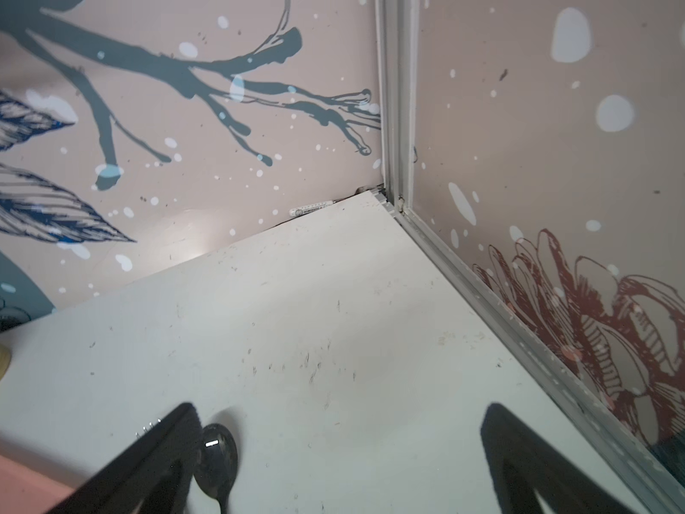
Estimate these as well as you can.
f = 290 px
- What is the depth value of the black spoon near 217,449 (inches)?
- 10.2 in.
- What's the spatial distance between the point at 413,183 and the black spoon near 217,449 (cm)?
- 45.0 cm.
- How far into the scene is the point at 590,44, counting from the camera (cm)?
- 21.0 cm.
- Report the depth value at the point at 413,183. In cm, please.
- 51.5 cm.
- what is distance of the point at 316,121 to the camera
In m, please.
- 0.459 m.
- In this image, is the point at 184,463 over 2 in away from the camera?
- Yep.
